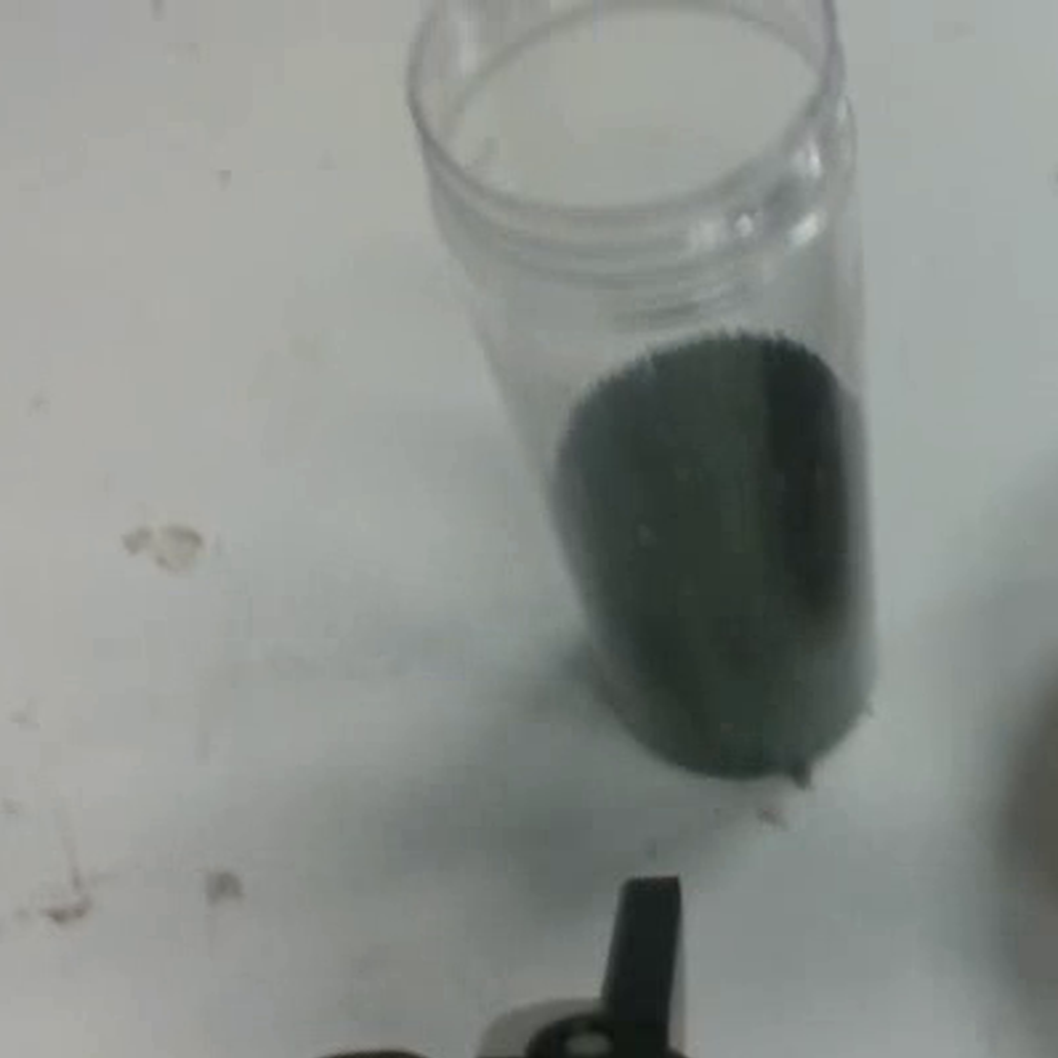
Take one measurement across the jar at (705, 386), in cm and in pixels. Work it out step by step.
Physical size ≈ 6.1 cm
Opposite edges: (500, 395), (861, 380)
Size in the image = √((861 - 500)² + (395 - 380)²) = 361 px
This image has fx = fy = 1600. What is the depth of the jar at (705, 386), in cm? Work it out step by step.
Depth = focal length × physical size / size in the image = 1600 × 6.1 / 361 = 27.0 cm
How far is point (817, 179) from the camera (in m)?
0.22
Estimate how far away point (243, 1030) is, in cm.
34.9
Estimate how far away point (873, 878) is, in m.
0.35
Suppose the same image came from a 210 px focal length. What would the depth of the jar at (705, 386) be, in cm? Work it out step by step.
Depth = focal length × physical size / size in the image = 210 × 6.1 / 361 = 3.5 cm
